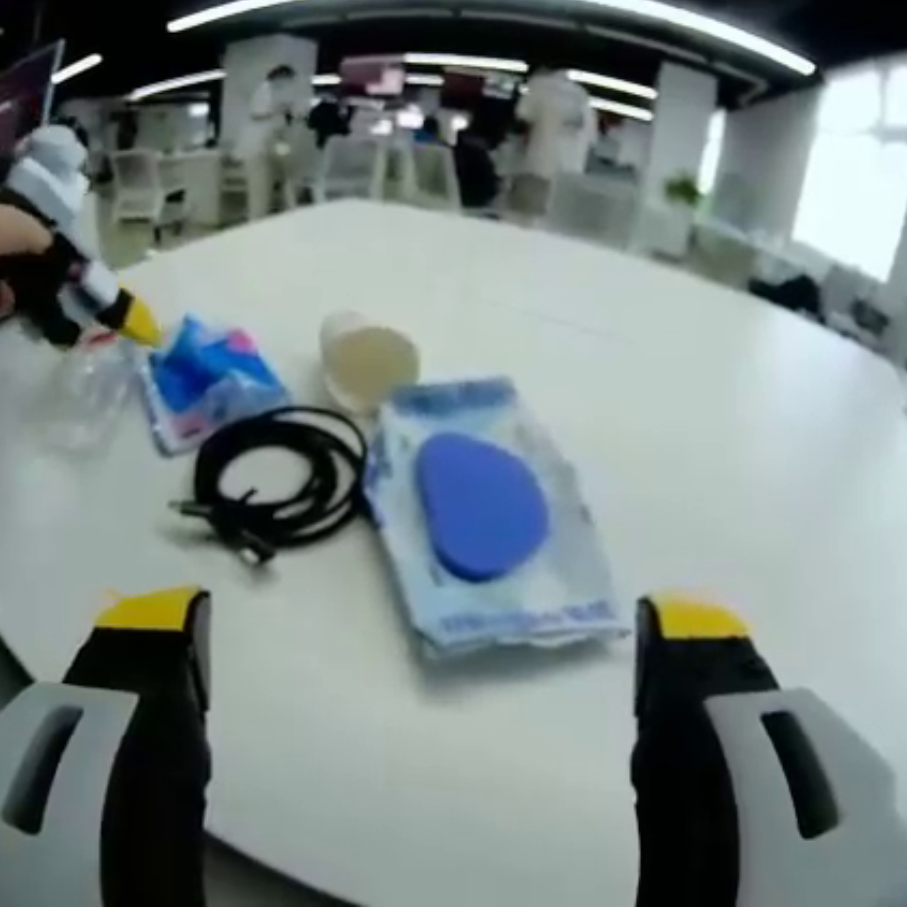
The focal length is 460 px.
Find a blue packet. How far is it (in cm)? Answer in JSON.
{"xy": [194, 381], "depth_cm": 32.9}
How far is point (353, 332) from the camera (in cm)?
31.2
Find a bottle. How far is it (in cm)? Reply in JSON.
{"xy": [95, 392], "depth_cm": 32.8}
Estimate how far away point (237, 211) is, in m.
3.614
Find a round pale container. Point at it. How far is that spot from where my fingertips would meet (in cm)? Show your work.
Where the fingertips would meet: at (452, 583), depth ~ 12.8 cm
Round pale container: at (368, 360), depth ~ 32.3 cm
Forward = object depth - fingertip depth = 32.3 - 12.8 = 19.5 cm
Right of the fingertips ~ -4.4 cm
Down from the fingertips ~ -8.2 cm
Distance = sqrt(forward**2 + right**2 + down**2) = sqrt(19.5**2 + (-4.4)**2 + (-8.2)**2) = 21.6 cm
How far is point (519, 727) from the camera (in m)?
0.156
